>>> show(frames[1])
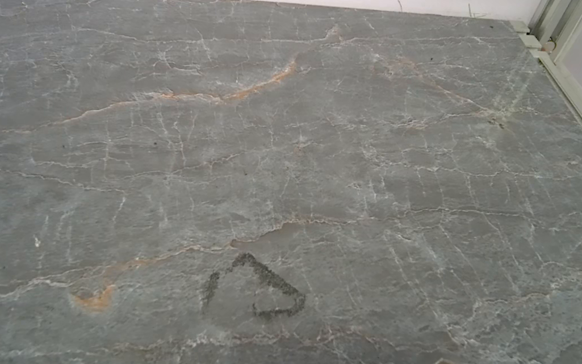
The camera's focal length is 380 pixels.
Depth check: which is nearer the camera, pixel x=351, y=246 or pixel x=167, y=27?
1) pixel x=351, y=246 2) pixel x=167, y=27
1
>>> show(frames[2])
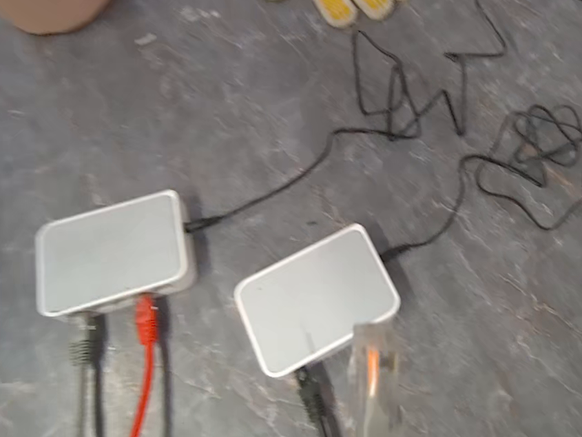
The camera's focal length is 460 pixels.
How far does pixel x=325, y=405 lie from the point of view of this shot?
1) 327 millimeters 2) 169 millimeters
1
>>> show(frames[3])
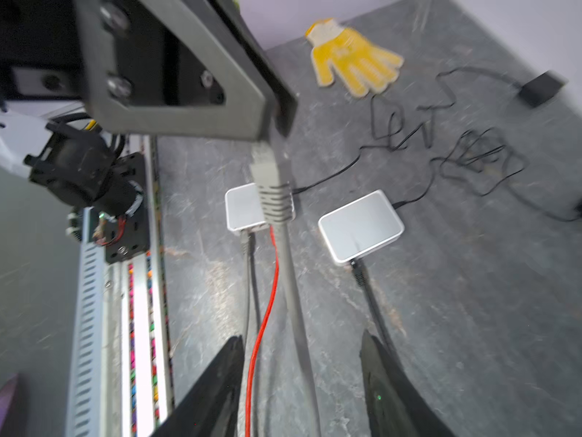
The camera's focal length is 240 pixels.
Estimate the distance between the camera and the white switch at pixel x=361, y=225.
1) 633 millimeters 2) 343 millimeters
2
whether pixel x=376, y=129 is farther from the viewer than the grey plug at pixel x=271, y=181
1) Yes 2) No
1
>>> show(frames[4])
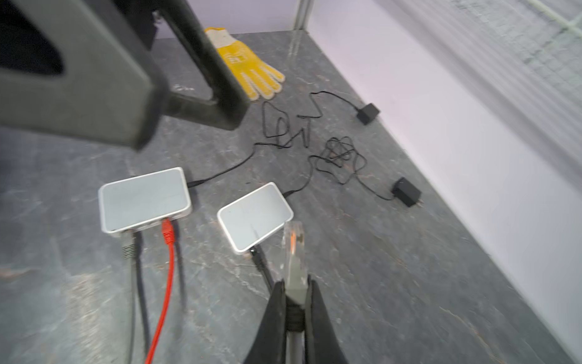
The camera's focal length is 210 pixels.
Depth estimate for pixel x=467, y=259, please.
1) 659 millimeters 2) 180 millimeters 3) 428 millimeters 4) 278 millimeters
3
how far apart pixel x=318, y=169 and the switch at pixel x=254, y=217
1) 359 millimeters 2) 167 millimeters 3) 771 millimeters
2
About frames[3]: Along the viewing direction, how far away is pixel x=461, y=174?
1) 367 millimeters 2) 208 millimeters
1
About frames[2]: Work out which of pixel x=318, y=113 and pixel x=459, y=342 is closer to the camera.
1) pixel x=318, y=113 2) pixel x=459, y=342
2
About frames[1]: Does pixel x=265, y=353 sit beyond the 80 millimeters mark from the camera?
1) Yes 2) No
1
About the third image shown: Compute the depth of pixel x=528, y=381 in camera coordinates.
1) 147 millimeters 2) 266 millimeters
2
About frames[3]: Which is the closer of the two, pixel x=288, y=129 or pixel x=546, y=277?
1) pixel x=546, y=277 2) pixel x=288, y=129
2
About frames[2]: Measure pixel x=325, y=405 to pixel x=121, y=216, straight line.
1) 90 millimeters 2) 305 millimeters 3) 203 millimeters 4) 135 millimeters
3
